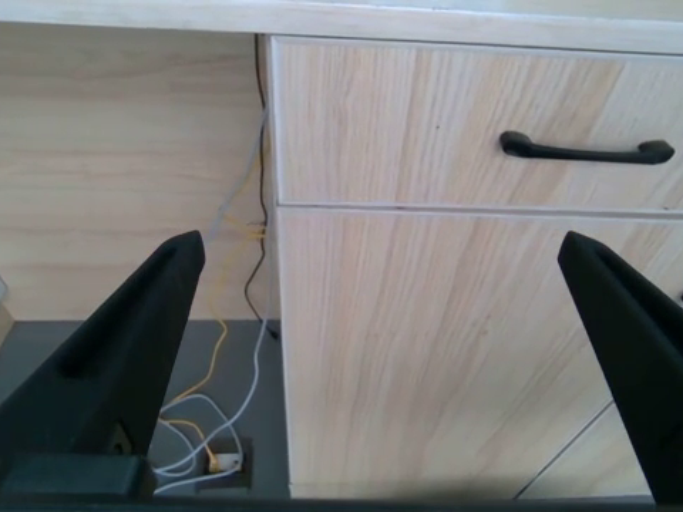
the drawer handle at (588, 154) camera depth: 0.330 m
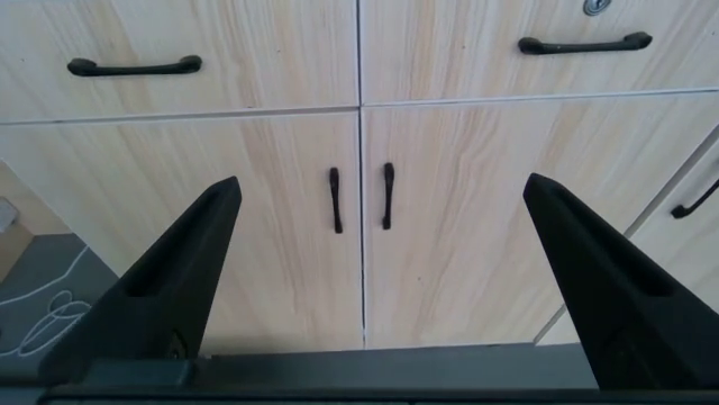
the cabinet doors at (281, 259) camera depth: 0.694 m
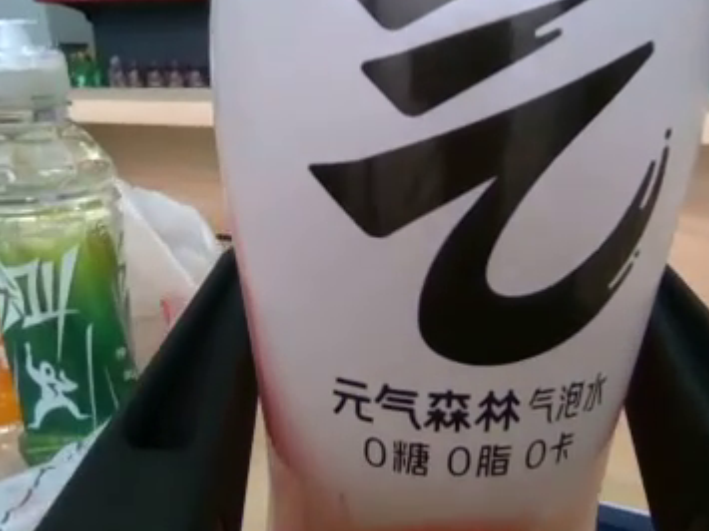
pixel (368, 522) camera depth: 0.090 m
